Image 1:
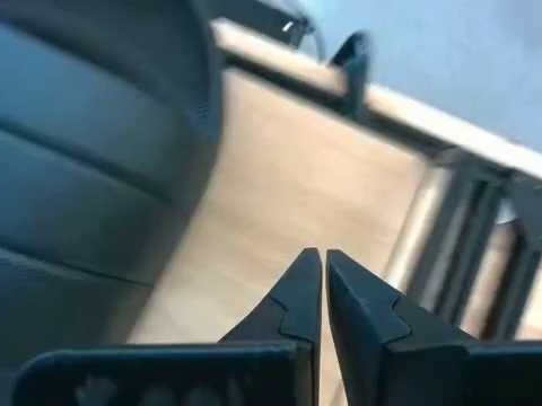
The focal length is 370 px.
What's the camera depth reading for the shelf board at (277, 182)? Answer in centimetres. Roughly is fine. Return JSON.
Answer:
{"estimate_cm": 16}
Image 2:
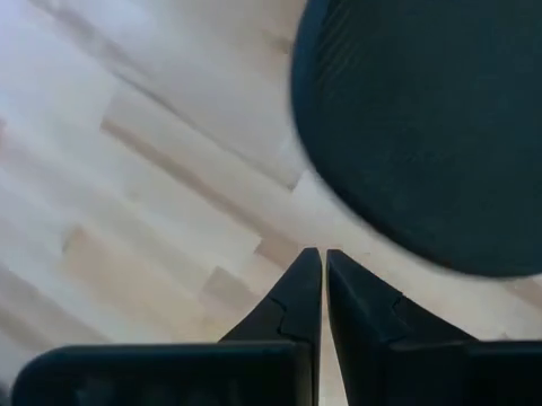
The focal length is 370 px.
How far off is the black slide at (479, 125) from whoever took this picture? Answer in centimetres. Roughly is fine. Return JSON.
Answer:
{"estimate_cm": 22}
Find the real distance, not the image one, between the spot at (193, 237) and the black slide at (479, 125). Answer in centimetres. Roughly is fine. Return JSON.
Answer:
{"estimate_cm": 22}
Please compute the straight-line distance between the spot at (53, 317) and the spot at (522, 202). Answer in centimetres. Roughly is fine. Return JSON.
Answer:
{"estimate_cm": 41}
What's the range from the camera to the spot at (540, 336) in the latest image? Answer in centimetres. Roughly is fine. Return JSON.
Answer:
{"estimate_cm": 25}
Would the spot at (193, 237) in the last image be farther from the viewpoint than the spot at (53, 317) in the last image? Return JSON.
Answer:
{"estimate": false}
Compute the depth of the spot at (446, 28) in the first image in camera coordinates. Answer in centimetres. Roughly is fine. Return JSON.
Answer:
{"estimate_cm": 114}
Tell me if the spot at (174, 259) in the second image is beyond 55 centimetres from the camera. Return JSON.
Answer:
{"estimate": false}
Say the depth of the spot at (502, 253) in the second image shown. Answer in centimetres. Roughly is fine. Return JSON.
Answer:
{"estimate_cm": 24}
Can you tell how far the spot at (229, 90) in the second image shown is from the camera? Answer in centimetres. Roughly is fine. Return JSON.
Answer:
{"estimate_cm": 26}
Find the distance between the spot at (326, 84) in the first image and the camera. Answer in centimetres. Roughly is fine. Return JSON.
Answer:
{"estimate_cm": 31}
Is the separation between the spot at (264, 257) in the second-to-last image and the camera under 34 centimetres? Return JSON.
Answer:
{"estimate": true}
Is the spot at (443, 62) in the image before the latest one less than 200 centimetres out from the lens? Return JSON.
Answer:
{"estimate": true}
